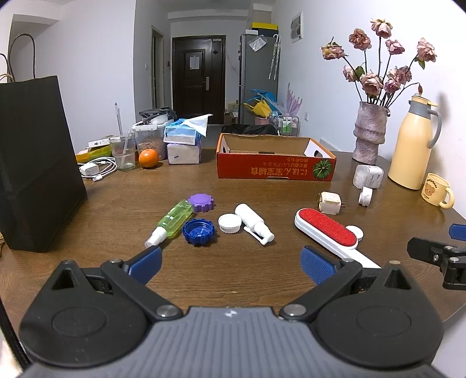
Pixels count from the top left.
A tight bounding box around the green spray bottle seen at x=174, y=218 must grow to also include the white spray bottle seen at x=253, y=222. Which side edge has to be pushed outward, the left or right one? right
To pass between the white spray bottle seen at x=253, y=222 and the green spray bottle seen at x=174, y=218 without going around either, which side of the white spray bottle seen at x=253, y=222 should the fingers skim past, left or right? left
